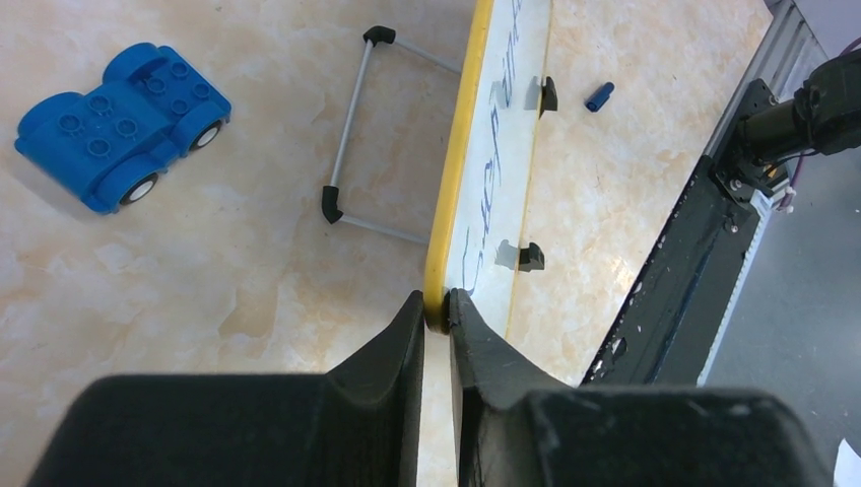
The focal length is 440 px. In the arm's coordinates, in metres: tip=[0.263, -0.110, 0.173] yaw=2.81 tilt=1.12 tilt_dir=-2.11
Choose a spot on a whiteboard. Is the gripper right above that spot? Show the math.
Whiteboard: pixel (482, 137)
Where the gripper would land: (339, 317)
Offset right in the picture ≈ 0.014 m
Offset up in the picture ≈ 0.060 m
Picture right, in the arm's axes = (cos(yaw), sin(yaw)) = (cos(2.81), sin(2.81)) = (-0.946, 0.326)
Picture up, in the arm's axes = (-sin(yaw), cos(yaw)) = (-0.326, -0.946)
Move = offset right · picture right + offset up · picture up = 0.014 · (-0.946, 0.326) + 0.060 · (-0.326, -0.946) = (-0.033, -0.052) m
New position = tip + move = (0.263, -0.110) + (-0.033, -0.052) = (0.230, -0.162) m
Length of the move = √((-0.033)² + (-0.052)²) = 0.062 m
Lined up (within 0.02 m)? 0.062 ≥ 0.02, so no
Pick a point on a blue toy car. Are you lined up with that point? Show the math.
Blue toy car: pixel (106, 137)
Where the gripper would land: (339, 317)
Offset right in the picture ≈ -0.132 m
Offset up in the picture ≈ 0.085 m
Picture right, in the arm's axes = (cos(yaw), sin(yaw)) = (cos(2.81), sin(2.81)) = (-0.946, 0.326)
Picture up, in the arm's axes = (-sin(yaw), cos(yaw)) = (-0.326, -0.946)
Move = offset right · picture right + offset up · picture up = -0.132 · (-0.946, 0.326) + 0.085 · (-0.326, -0.946) = (0.097, -0.123) m
New position = tip + move = (0.263, -0.110) + (0.097, -0.123) = (0.360, -0.233) m
Length of the move = √(0.097² + (-0.123)²) = 0.157 m
Lined up (within 0.02 m)? 0.157 ≥ 0.02, so no
